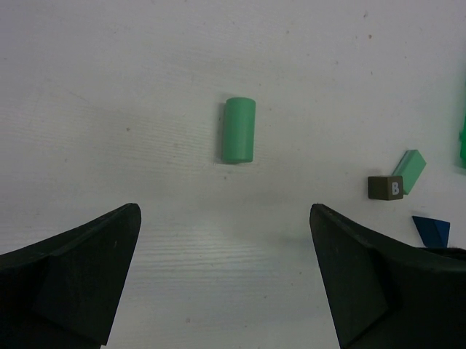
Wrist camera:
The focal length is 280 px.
(1) How far left or right of the fingertips is the blue wedge at pixel (433, 229)? (Unit: millimetres)
Solution: Right: 277 millimeters
